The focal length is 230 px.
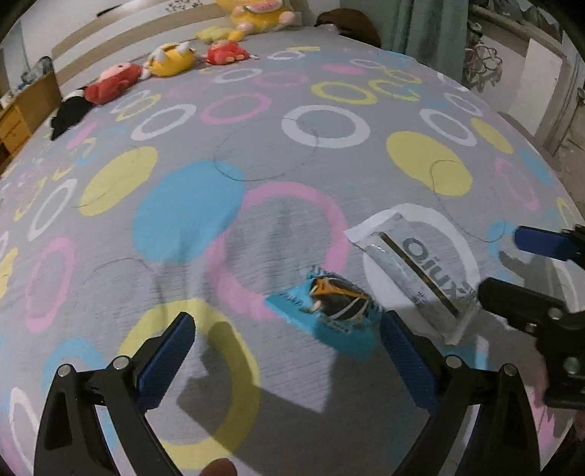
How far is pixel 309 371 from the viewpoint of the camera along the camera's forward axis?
4.36 inches

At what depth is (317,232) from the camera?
161 millimetres

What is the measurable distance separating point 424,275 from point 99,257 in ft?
0.805

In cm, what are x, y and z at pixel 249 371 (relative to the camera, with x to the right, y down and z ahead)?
(-2.3, 7.2, 11.0)

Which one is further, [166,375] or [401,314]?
[401,314]

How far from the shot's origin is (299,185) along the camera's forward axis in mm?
187

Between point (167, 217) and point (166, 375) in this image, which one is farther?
point (167, 217)

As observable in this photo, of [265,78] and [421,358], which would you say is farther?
[265,78]

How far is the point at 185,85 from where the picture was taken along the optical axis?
0.381 metres

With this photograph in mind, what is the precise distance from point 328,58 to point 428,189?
1.710ft

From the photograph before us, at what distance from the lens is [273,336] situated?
0.122 metres

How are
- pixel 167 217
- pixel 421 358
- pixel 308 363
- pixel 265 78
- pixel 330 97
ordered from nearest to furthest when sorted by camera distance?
pixel 421 358 → pixel 308 363 → pixel 167 217 → pixel 330 97 → pixel 265 78

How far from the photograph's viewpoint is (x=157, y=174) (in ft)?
0.657

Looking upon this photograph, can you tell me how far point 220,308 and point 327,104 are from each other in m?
0.289

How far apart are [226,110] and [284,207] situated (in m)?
0.203

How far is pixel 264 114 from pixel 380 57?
58.4cm

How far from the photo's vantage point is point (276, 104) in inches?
11.14

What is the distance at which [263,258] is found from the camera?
0.490 feet

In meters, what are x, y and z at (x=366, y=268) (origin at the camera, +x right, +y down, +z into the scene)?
(0.048, 0.019, 0.146)

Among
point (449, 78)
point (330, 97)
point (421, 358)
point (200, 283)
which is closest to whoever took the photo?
point (421, 358)

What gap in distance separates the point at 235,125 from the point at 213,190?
0.113 metres

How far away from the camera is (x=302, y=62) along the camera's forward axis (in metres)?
0.442

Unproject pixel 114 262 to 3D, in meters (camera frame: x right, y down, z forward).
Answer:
(-0.141, 0.018, 0.144)
